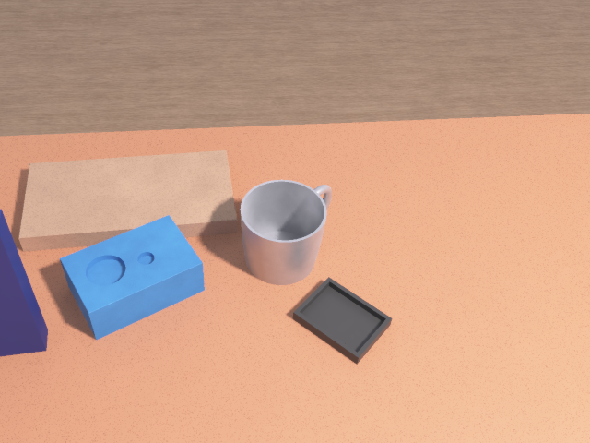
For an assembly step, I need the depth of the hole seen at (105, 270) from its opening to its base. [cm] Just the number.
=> 0.7
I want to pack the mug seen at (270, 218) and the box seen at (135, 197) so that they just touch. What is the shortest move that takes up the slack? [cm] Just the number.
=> 1.9
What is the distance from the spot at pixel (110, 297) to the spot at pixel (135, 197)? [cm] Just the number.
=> 16.2
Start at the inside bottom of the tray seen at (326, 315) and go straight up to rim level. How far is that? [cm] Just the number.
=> 0.8
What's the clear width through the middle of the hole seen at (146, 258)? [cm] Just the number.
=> 1.7
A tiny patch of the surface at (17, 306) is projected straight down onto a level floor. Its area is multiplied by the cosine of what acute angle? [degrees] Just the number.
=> 90
